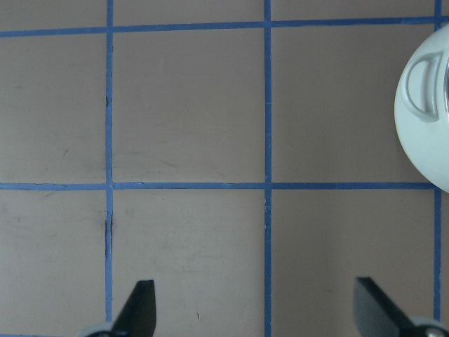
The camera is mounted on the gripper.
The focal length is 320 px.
Relative to the gripper's fingertips, the pot seen at column 421, row 126 is positioned two hundred thirteen millimetres to the right, eighty-five millimetres up and two hundred twenty-four millimetres forward.
